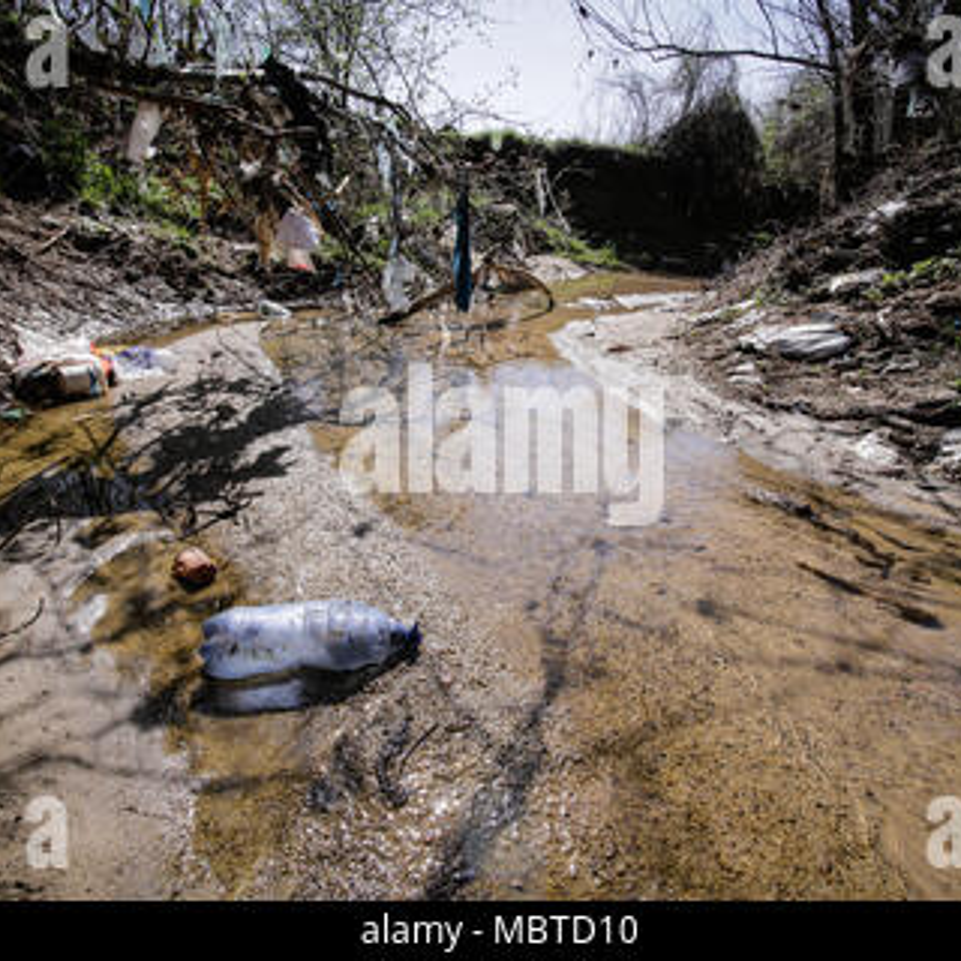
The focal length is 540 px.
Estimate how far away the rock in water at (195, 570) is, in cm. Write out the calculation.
Edges: (171, 567), (218, 567)
Actual size ≈ 18.2 cm
Size in pixels = 218 - 171 = 47 px
Distance from the camera = focal length * actual size / size in pixels = 540 * 18.2 / 47 = 209.1 cm
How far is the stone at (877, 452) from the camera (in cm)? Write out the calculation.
Edges: (857, 438), (901, 471)
Actual size ≈ 31.5 cm
Size in pixels = sqrt((901 - 857)^2 + (471 - 438)^2) = 55 px
Distance from the camera = focal length * actual size / size in pixels = 540 * 31.5 / 55 = 309.3 cm
